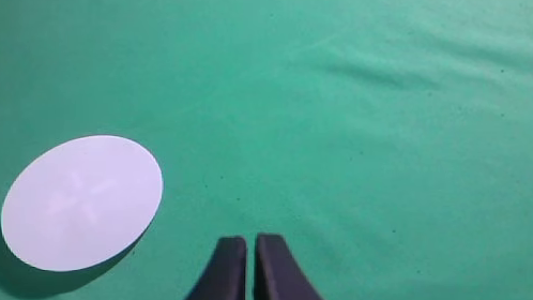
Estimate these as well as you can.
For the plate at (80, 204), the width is 11.7 cm.
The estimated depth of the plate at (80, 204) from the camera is 38.7 cm.
